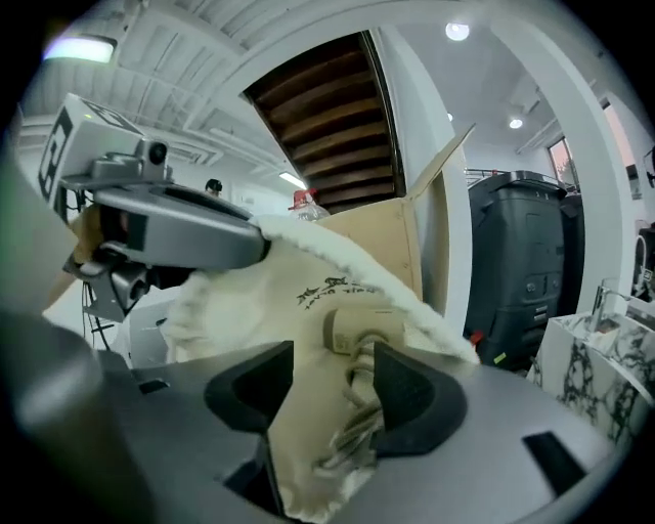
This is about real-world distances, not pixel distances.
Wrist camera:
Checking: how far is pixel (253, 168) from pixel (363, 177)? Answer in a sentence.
The distance from pixel (253, 168) to pixel (363, 177) is 7 ft.
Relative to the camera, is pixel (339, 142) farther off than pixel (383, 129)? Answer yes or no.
yes
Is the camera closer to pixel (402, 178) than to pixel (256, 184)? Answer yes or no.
yes
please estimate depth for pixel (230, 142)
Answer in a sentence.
In this image, the depth of pixel (230, 142) is roughly 5 ft.
